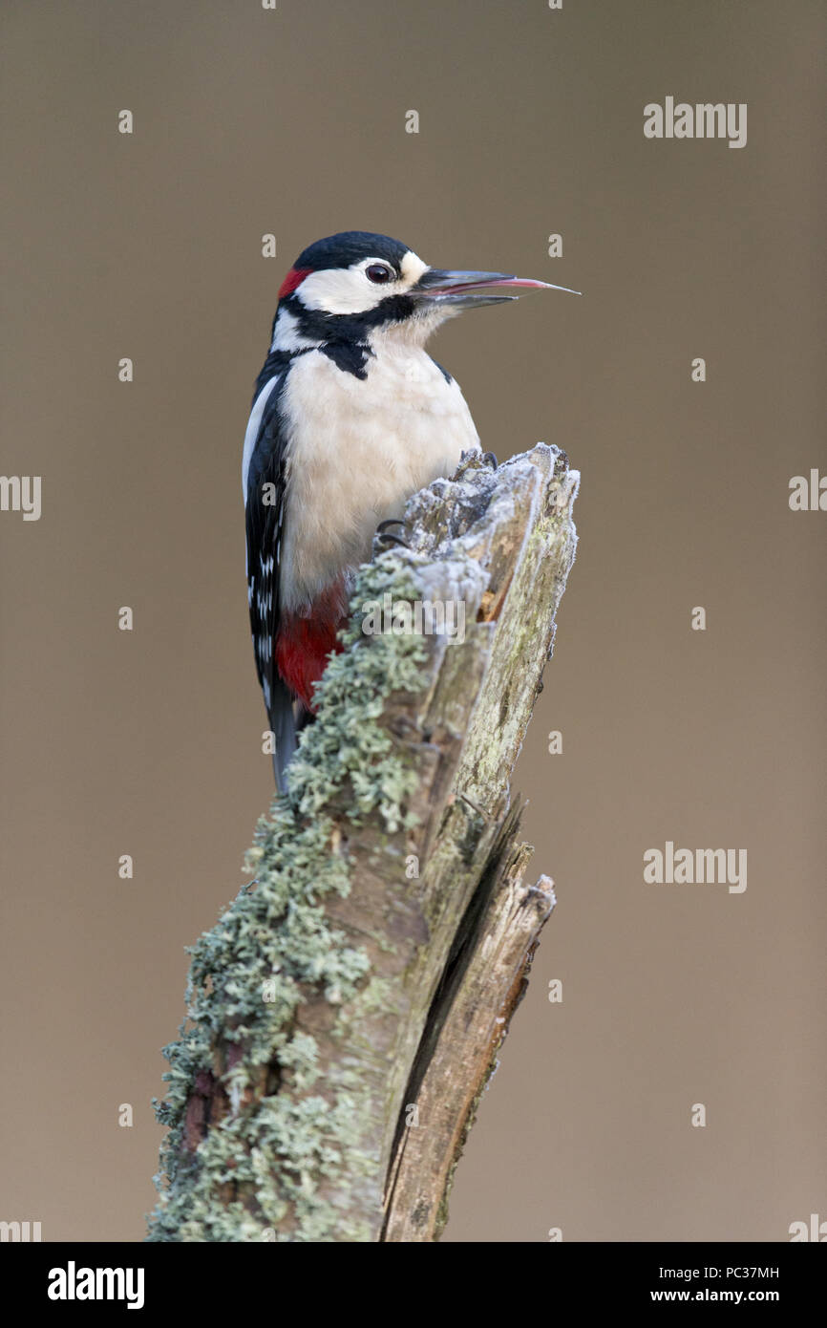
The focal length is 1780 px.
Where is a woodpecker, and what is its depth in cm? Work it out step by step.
Pixel: (346, 442)
Endpoints: (278, 785), (401, 244)
Span in the image = √((401 − 278)² + (785 − 244)²) = 555 px
Actual span ≈ 18.2 cm
Distance = focal length × actual span ÷ span in the image = 1780 × 18.2 ÷ 555 = 58.4 cm
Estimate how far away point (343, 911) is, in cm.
42.2
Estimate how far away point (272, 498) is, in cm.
58.7
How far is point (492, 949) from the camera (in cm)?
45.1
